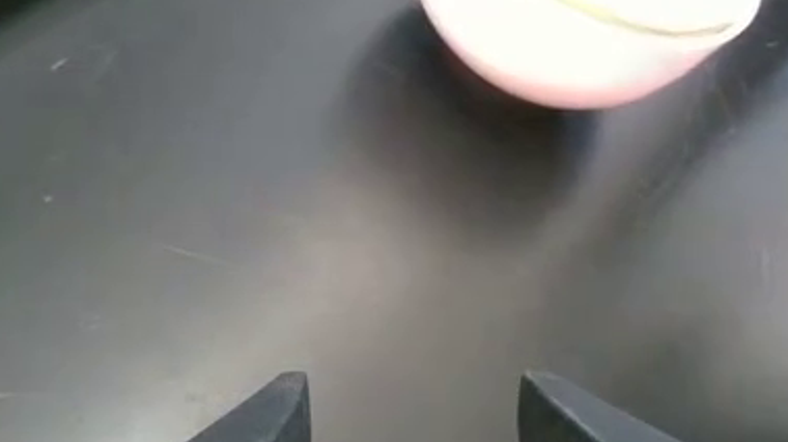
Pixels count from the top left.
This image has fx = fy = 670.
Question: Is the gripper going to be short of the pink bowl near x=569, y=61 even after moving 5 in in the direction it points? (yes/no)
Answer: yes

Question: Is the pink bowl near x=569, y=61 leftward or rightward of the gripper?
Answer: From what I can see, right.

